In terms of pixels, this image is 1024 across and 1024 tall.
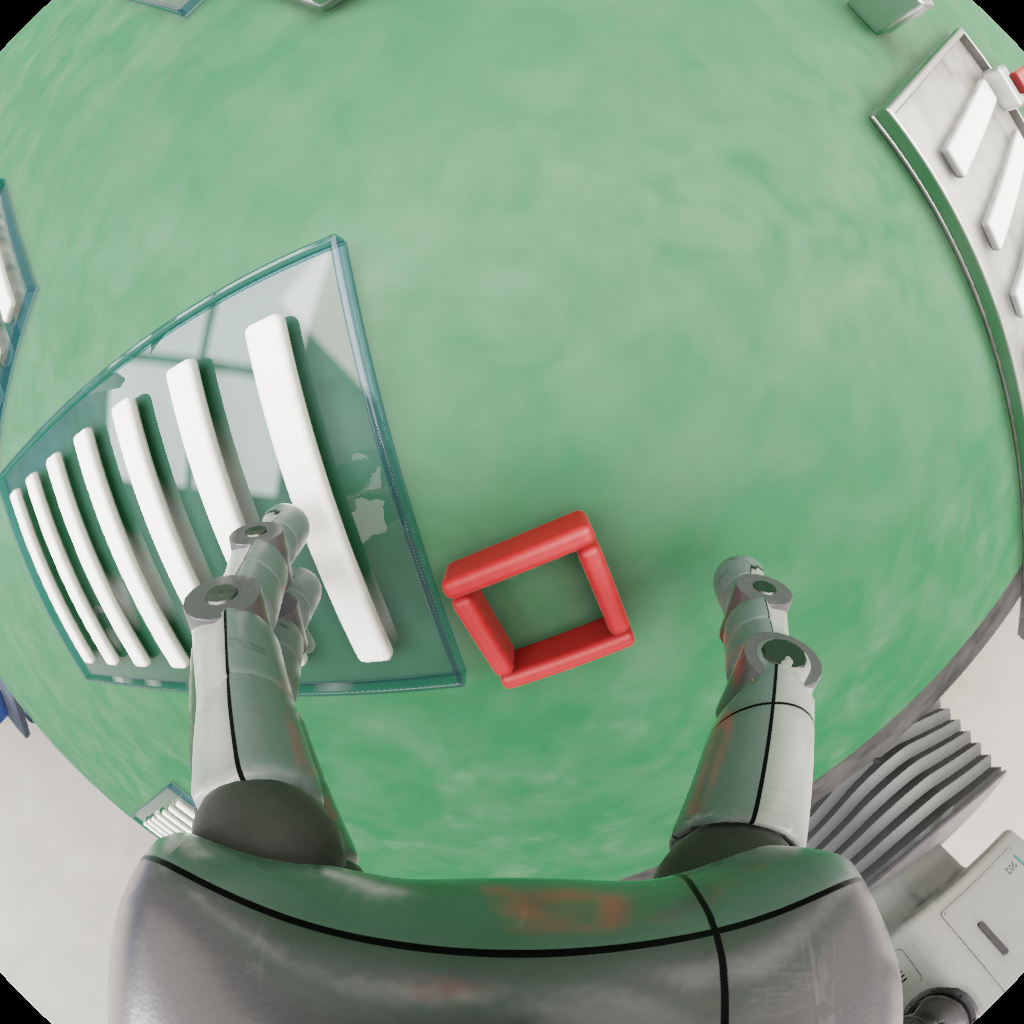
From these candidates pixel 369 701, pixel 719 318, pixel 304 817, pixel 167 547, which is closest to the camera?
pixel 304 817

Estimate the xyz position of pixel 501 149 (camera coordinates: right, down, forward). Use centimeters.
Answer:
(-0.4, -12.4, 10.4)

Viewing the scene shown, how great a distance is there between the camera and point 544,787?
0.210 m

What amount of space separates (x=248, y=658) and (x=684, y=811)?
7.2 cm

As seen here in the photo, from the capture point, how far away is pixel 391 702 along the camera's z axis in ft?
0.605

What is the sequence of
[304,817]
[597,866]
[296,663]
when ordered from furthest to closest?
[597,866] > [296,663] > [304,817]

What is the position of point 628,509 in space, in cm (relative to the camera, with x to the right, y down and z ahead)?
(4.3, -0.1, 14.9)

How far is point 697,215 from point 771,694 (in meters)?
0.148

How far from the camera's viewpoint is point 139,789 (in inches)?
11.00

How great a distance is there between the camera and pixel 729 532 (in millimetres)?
152

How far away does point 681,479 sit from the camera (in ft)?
0.474

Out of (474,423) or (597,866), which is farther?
(597,866)

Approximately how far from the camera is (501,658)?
15.1cm

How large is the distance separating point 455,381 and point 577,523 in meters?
0.062

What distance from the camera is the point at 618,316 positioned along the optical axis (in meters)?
0.125

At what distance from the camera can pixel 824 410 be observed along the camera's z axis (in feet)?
0.437

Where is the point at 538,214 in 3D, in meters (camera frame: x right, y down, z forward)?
(0.009, -0.098, 0.113)

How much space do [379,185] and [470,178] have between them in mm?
32

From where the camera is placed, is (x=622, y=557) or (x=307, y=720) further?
(x=307, y=720)

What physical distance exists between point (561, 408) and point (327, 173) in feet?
0.411

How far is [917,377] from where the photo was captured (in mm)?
124

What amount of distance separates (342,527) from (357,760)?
6.19 inches

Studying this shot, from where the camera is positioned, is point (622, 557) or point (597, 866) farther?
point (597, 866)
